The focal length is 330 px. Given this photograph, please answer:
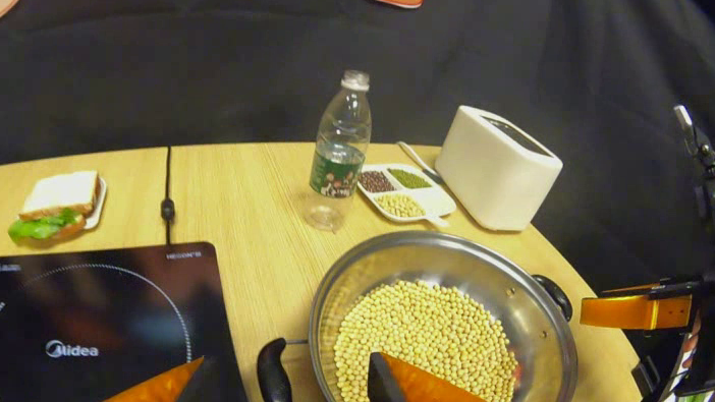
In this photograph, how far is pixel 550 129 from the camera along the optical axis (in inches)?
29.15

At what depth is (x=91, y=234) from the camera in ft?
0.923

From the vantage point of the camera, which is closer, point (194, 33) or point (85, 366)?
point (85, 366)

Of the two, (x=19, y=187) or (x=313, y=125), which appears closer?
(x=19, y=187)

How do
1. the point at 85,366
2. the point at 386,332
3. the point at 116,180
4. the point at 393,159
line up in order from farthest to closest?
the point at 393,159, the point at 116,180, the point at 386,332, the point at 85,366

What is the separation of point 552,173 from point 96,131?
0.792 m

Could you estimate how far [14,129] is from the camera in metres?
0.357

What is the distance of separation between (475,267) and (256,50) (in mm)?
512

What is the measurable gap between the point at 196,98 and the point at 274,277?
1.359ft

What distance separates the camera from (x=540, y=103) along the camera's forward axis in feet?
2.257

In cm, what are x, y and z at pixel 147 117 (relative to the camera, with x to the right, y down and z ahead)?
(-37.6, -18.5, 49.1)

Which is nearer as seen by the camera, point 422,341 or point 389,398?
point 389,398

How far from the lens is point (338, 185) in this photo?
13.94 inches

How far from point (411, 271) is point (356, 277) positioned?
73 millimetres

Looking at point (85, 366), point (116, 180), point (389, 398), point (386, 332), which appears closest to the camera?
point (389, 398)

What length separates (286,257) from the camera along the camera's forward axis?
1.141ft

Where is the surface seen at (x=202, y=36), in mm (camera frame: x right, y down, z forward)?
(-242, -326, 441)

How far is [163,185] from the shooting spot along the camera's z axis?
39.9 centimetres

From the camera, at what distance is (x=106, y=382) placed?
0.138 meters

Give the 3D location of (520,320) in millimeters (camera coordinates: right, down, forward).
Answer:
(181, 135, 294)

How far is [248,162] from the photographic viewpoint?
0.506m

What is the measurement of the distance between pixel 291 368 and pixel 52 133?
64.6 cm

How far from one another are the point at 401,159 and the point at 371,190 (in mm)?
189
